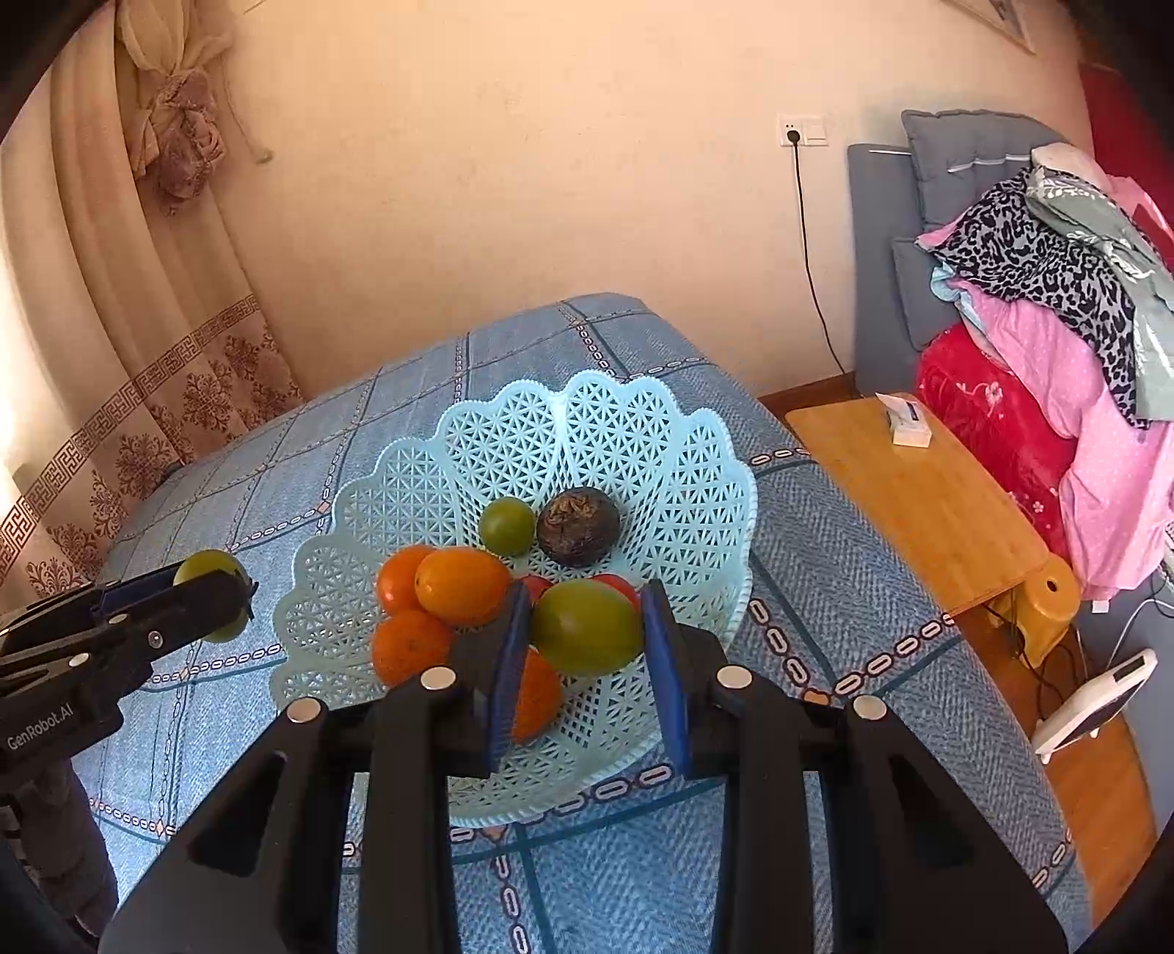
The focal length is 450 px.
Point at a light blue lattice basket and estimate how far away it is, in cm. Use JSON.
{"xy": [687, 498], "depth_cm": 18.6}
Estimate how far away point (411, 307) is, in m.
1.057
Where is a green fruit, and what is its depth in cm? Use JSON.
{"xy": [585, 627], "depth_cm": 11.0}
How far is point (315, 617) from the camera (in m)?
0.185
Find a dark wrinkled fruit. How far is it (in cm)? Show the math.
Position in the image: (580, 521)
Edges: (549, 555), (608, 497)
Span in the image = sqrt((608 - 549)^2 + (555 - 497)^2) = 83 px
Actual span: about 3.7 cm
Depth = focal length * actual span / span in the image = 450 * 3.7 / 83 = 20.1 cm
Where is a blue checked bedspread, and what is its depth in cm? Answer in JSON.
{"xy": [617, 869], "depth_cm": 10.7}
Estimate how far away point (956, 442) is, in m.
0.750
